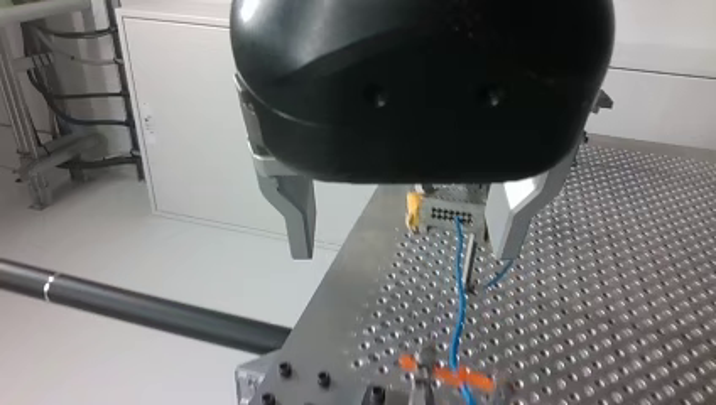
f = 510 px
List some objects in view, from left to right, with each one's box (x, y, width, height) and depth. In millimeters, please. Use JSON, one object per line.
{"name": "black pipe", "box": [0, 258, 290, 96], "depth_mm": 479}
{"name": "metal post", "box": [0, 27, 52, 182], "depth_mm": 1776}
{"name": "black hose", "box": [32, 24, 85, 15], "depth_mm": 1837}
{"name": "black hose", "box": [57, 155, 83, 15], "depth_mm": 2029}
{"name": "white cabinet", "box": [120, 2, 255, 244], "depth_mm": 1538}
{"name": "orange clamp", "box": [399, 354, 96, 39], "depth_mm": 393}

